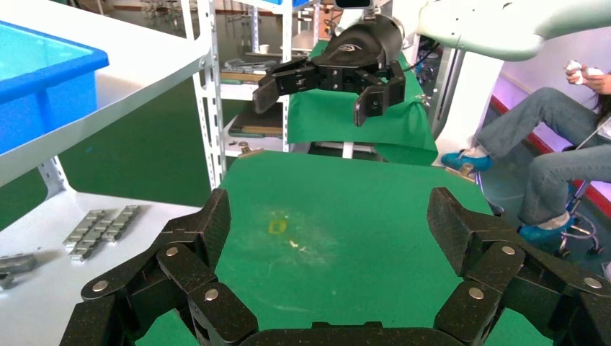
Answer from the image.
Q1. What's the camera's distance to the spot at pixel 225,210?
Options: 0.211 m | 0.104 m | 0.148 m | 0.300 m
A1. 0.148 m

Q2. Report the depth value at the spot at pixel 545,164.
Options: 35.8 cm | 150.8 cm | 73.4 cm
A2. 150.8 cm

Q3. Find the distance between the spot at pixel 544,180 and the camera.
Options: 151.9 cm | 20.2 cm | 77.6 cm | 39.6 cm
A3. 151.9 cm

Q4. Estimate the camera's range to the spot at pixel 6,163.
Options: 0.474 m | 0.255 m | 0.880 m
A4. 0.255 m

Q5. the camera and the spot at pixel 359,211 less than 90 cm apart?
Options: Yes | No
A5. Yes

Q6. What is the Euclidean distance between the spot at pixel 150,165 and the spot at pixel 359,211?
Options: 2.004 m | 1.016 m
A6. 2.004 m

